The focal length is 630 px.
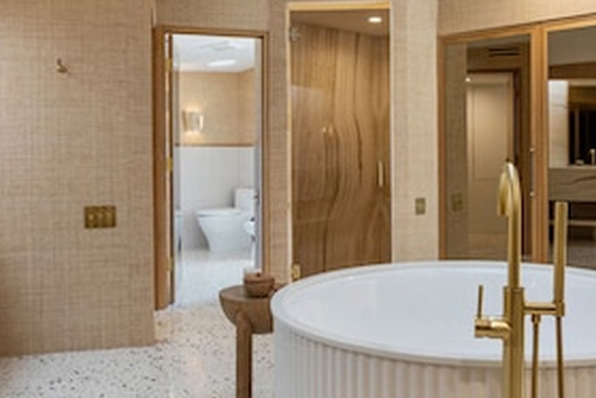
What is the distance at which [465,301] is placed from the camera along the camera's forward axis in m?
2.68

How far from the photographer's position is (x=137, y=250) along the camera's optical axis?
3633 millimetres

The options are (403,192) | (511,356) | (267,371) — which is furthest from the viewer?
(403,192)

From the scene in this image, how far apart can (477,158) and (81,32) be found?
2541 millimetres

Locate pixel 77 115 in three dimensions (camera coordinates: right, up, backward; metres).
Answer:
(-1.16, 0.46, -3.58)

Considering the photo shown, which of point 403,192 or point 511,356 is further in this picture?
point 403,192

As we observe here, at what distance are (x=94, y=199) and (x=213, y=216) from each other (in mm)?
3043

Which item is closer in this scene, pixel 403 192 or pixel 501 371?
pixel 501 371

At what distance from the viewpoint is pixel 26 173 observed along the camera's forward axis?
3.58 meters

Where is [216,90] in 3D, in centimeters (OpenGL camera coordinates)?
(-87, 122, -718)

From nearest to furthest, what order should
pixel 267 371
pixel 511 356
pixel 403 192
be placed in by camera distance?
1. pixel 511 356
2. pixel 267 371
3. pixel 403 192

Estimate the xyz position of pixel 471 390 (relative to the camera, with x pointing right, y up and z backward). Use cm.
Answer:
(41, -44, -143)

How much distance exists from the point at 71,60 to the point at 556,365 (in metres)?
3.04

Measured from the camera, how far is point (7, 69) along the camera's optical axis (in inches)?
139

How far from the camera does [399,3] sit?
416cm

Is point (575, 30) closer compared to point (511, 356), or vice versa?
point (511, 356)

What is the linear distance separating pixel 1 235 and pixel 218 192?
3614 millimetres

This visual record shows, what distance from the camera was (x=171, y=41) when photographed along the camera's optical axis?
4499 mm

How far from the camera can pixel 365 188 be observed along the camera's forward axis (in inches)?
187

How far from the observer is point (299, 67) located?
4547 millimetres

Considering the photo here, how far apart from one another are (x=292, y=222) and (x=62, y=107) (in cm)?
169

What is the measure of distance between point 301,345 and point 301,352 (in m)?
0.02

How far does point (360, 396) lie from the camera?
1.58 metres
